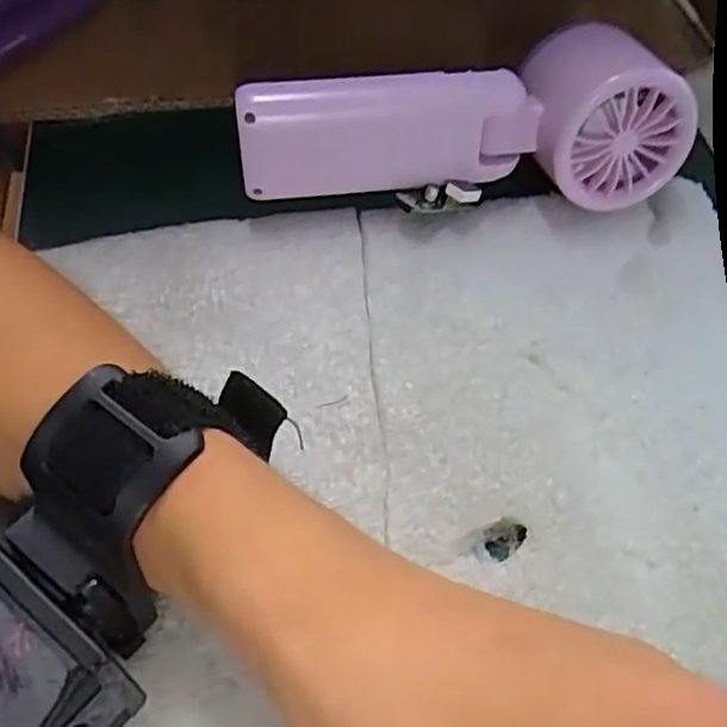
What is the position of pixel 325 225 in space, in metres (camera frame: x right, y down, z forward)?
(-0.015, -0.054, 0.290)

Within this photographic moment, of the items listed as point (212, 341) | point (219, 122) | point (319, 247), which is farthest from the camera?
point (219, 122)

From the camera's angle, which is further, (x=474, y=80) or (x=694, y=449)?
(x=474, y=80)

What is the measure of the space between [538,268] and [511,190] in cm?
4.1

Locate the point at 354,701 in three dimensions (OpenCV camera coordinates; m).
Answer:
(-0.002, 0.063, 0.139)

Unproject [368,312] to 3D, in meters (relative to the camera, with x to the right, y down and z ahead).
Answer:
(0.002, -0.018, 0.266)

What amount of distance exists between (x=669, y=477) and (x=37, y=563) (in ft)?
0.60

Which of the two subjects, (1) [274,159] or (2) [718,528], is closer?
(2) [718,528]

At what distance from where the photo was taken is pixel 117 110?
1.105 ft

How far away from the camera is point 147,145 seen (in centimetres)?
34.5

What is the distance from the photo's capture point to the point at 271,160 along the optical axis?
0.890ft

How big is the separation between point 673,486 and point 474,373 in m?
0.07

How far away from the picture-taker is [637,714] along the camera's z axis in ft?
0.44

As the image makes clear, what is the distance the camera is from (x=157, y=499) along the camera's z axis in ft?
0.54

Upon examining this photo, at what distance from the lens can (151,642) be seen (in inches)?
8.07

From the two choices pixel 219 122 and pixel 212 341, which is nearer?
pixel 212 341

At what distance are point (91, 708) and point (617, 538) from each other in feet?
0.49

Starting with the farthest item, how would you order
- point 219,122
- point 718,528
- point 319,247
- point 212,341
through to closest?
point 219,122
point 319,247
point 212,341
point 718,528

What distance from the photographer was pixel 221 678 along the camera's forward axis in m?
0.20

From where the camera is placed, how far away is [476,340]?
261mm

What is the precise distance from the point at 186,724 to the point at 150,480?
2.89 inches

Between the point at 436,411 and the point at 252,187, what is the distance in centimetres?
10.9

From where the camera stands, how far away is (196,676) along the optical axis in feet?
0.66
